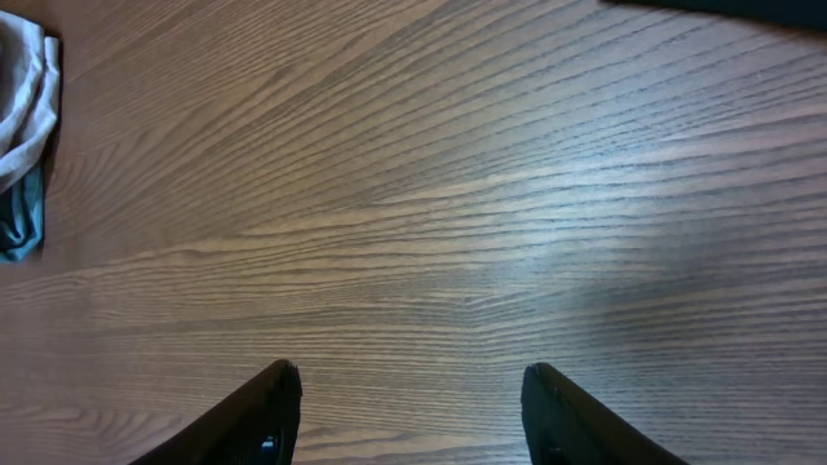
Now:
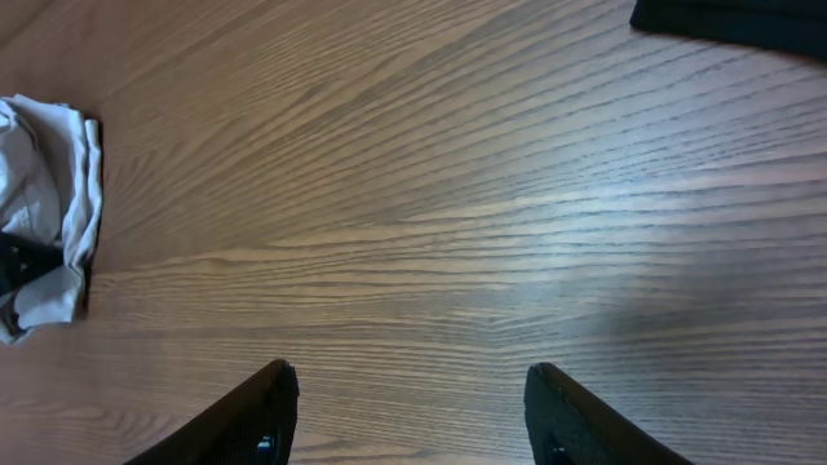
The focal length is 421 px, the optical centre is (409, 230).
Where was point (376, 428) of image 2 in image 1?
[357, 413]
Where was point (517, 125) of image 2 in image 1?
[487, 102]
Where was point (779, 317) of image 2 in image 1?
[746, 283]
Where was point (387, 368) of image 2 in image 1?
[365, 353]
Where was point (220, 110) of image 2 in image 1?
[185, 97]
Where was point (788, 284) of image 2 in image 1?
[754, 251]
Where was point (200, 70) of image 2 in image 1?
[163, 55]
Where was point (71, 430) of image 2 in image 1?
[47, 433]
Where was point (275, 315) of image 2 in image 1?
[251, 305]
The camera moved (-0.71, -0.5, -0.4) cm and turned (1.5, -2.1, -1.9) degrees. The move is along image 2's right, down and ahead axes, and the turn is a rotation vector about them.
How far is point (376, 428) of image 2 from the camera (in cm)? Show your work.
In image 1: (357, 413)
Lens distortion: small
Without the rotation = (357, 413) rotated by (-1.5, 2.1, 1.9) degrees = (366, 424)
Disparity in x = 366 - 376 = -10 px
Pixels from centre = 366 - 409 = -43 px
Depth = (focal length * move right - pixels from centre * move ahead) / disparity = (421 * (-0.71) - (-43) * (-0.4)) / (-10) = (-298.91 - 17.2) / (-10) = -316.11 / (-10) = 31.6 cm
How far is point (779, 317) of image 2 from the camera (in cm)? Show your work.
In image 1: (746, 283)
Lens distortion: small
Without the rotation = (746, 283) rotated by (-1.5, 2.1, 1.9) degrees = (771, 308)
Disparity in y = 308 - 317 = -9 px, too small to triangulate
Estimated depth ≈ 20.0 cm
